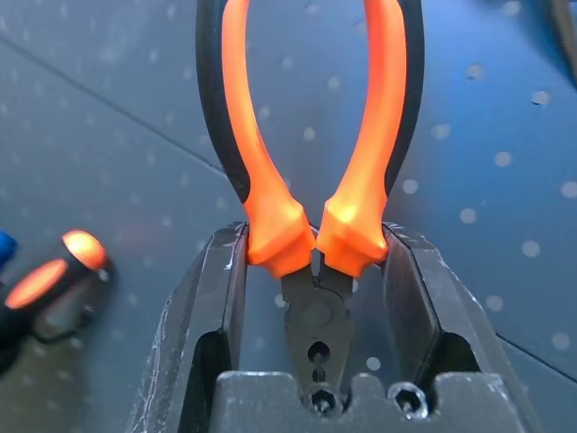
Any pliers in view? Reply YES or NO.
YES.
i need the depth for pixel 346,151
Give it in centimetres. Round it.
Along the camera's viewing axis, pixel 346,151 is 17 cm out.
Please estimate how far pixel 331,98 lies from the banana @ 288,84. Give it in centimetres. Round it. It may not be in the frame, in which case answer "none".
none
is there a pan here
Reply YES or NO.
NO.
